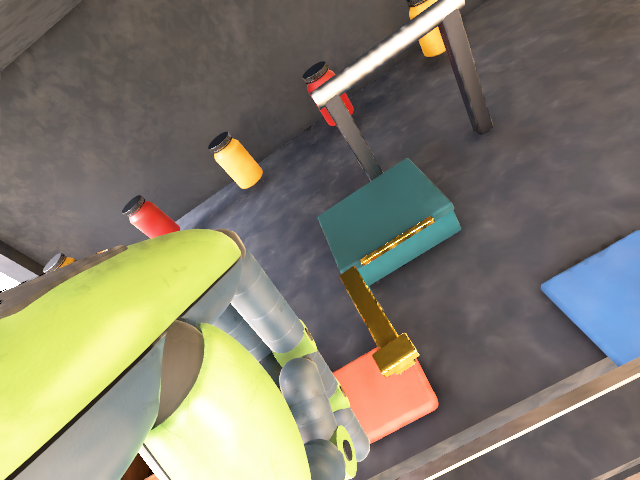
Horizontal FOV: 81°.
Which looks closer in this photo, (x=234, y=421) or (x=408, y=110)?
(x=234, y=421)

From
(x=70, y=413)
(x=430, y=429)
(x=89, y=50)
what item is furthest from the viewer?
(x=89, y=50)

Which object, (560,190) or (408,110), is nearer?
(560,190)

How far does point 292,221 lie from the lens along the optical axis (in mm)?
718

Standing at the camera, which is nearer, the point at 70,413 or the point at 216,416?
the point at 70,413

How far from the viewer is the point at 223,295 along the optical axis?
10.2 centimetres

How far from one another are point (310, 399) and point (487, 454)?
0.66 meters

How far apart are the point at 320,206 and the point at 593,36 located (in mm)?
516

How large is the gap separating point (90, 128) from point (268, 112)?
1.319 ft

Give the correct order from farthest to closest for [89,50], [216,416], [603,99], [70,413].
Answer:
[89,50] > [603,99] > [216,416] > [70,413]

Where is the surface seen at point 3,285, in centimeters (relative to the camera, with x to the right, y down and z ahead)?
(-307.5, 44.2, 364.6)

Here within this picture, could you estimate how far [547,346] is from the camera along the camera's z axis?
0.35 metres

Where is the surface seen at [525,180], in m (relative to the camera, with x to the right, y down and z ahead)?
(0.267, -0.077, 0.488)

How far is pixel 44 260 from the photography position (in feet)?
3.31

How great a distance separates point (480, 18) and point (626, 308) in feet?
2.48

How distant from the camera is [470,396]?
36.0cm

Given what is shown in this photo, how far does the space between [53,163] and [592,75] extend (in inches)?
42.00

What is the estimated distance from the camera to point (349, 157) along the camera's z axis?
75.6cm

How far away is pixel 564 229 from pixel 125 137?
886 millimetres

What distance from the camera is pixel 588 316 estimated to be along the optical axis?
1.112ft

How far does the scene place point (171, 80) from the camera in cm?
82.7

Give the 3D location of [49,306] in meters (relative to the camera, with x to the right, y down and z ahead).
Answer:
(-0.045, 0.011, 0.062)

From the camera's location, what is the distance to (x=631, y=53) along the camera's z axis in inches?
20.88
